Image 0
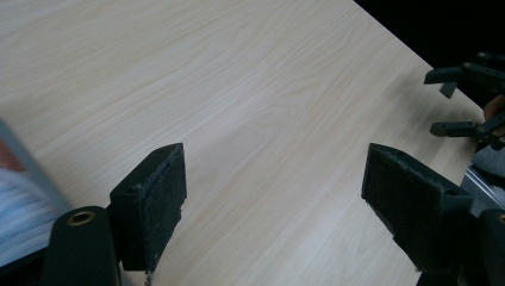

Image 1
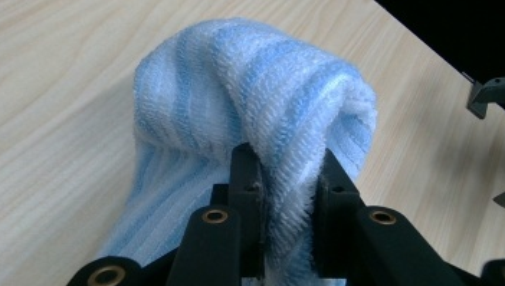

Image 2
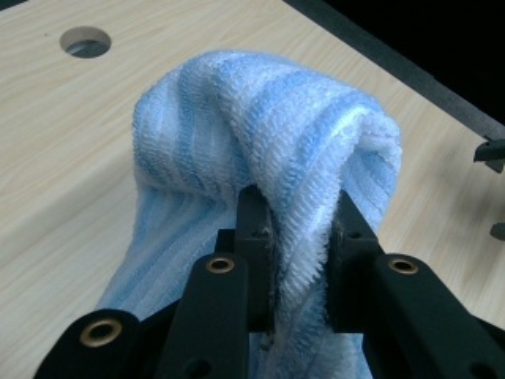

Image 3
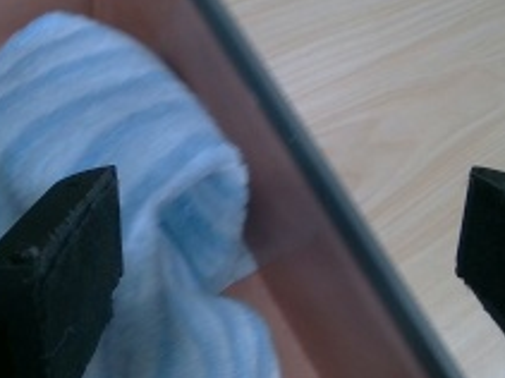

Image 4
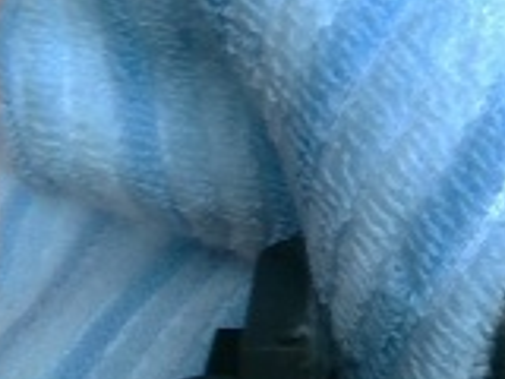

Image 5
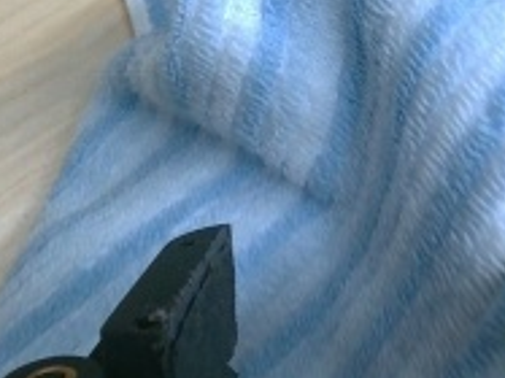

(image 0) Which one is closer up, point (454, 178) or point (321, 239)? Point (321, 239)
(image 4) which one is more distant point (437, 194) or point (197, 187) Point (197, 187)
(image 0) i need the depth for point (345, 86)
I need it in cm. Roughly 38 cm
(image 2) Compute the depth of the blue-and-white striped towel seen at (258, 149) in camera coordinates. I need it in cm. Roughly 9 cm
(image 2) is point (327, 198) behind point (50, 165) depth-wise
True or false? False
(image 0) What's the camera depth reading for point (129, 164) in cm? Roughly 26 cm
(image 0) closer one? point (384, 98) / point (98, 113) Point (98, 113)
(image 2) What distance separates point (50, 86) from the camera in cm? Roughly 33 cm
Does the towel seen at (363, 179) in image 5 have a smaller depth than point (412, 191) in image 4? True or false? False
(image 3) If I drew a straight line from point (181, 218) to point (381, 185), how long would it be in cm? Roughly 14 cm
